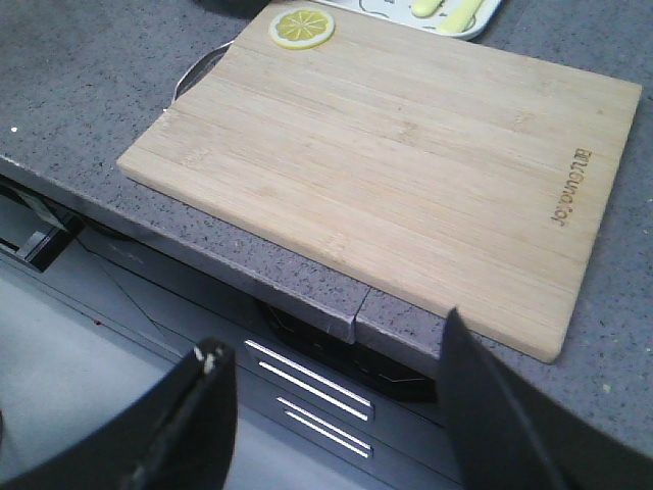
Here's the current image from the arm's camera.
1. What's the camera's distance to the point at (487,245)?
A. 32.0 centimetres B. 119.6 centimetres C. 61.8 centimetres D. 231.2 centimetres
A. 32.0 centimetres
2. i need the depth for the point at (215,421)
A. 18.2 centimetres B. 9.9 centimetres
B. 9.9 centimetres
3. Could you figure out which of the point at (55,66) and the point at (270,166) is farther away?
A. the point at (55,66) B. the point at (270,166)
A. the point at (55,66)
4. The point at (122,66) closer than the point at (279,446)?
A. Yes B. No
A. Yes
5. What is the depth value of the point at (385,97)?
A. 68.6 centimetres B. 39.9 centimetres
B. 39.9 centimetres
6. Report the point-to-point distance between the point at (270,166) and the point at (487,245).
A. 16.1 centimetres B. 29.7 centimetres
A. 16.1 centimetres
